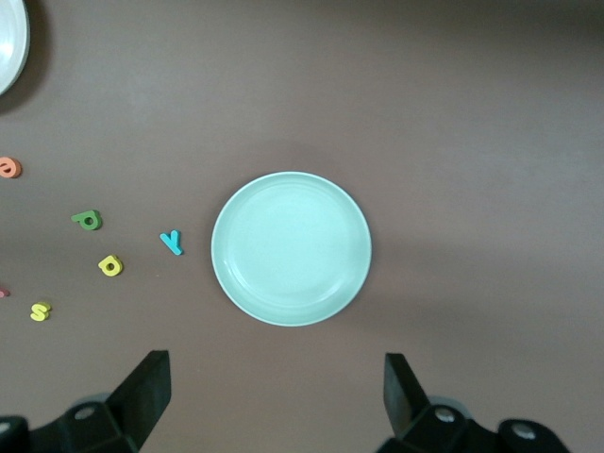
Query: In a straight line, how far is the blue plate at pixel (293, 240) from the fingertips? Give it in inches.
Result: Around 12.3 inches, I'd say.
